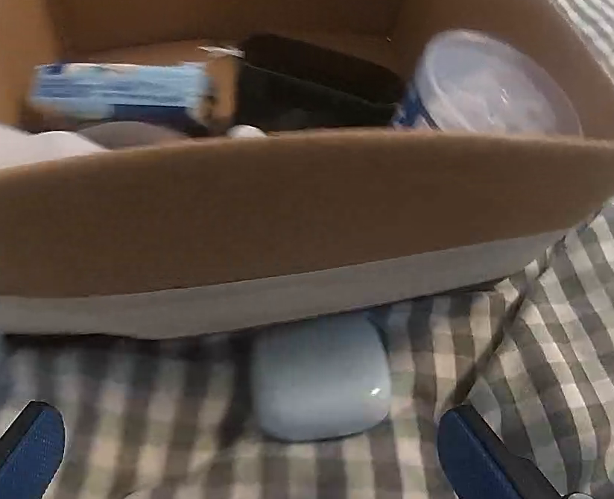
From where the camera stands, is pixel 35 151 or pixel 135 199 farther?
pixel 35 151

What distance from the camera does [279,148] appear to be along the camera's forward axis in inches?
3.01

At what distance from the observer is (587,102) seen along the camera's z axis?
0.131 meters

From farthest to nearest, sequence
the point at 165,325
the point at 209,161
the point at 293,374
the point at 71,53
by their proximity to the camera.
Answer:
the point at 71,53 → the point at 293,374 → the point at 165,325 → the point at 209,161

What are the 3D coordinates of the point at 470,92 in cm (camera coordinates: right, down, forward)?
(5.3, -5.0, 13.4)

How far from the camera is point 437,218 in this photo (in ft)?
0.362

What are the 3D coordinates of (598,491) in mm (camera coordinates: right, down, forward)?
(108, 82, 123)

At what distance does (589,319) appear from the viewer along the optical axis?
171 mm

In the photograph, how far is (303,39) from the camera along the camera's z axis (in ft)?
0.844

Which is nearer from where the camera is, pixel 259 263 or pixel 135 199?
pixel 135 199

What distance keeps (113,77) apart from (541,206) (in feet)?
0.515

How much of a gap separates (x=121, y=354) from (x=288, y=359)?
60mm

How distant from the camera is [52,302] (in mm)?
107

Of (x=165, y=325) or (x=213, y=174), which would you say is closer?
(x=213, y=174)

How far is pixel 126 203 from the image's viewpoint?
8.0 cm

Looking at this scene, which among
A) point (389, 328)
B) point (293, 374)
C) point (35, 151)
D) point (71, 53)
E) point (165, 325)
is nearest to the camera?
point (35, 151)

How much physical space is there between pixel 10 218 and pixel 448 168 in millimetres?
89

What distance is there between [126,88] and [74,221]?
10.0 cm

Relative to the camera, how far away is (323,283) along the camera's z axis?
0.130 meters

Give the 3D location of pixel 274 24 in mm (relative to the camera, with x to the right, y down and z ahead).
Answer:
(-16, -135, 253)

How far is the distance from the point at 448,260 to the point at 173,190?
90 millimetres

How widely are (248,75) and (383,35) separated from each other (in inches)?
5.62

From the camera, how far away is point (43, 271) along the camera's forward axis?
0.094 metres
